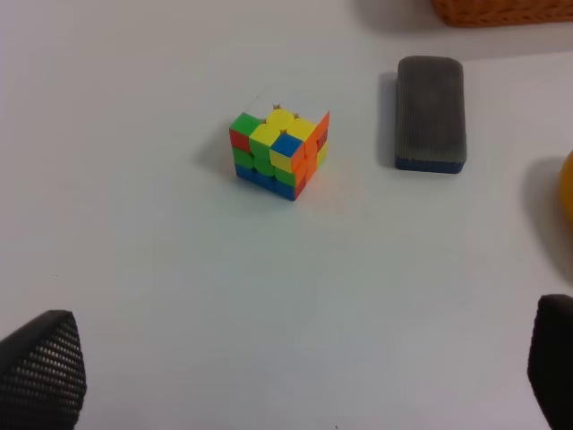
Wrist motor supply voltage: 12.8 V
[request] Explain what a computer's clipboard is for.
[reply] A clipboard temporarily holds copied or cut data so that it can be pasted elsewhere.
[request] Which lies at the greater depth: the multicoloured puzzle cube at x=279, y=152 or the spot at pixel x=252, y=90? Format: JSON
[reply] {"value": "spot at pixel x=252, y=90"}
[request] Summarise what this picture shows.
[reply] A colourful puzzle cube and a dark rectangular block sit on a white surface, with a yellow-orange object and a brown object partly visible at the edges and dark gripper fingers in the lower corners.
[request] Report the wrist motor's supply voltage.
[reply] The wrist motor's supply voltage is 12.8 V.
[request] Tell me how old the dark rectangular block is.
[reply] The photo can't show how old the block is.
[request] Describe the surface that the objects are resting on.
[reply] A plain white tabletop
